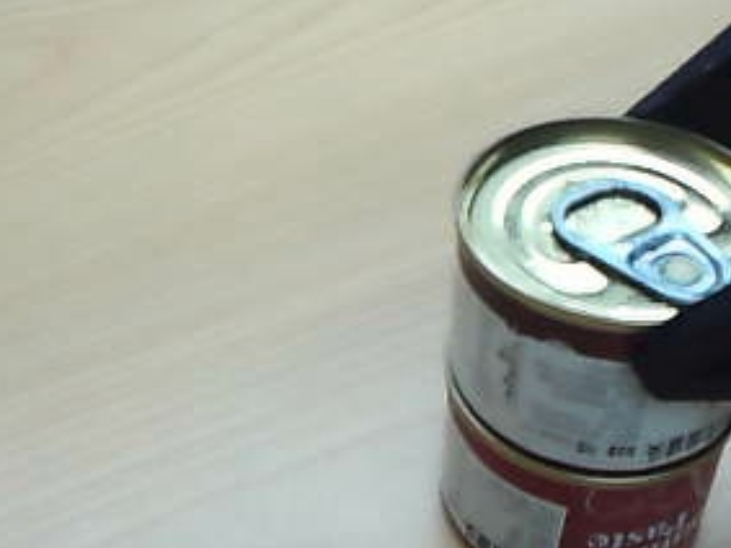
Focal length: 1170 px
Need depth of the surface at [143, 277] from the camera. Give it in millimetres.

291 millimetres

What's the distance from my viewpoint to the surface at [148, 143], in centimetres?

33.2 centimetres

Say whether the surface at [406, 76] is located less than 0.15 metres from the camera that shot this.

no

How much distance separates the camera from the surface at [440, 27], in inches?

15.0 inches

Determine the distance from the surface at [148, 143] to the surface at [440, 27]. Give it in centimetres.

10.7 centimetres

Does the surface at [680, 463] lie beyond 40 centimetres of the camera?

no

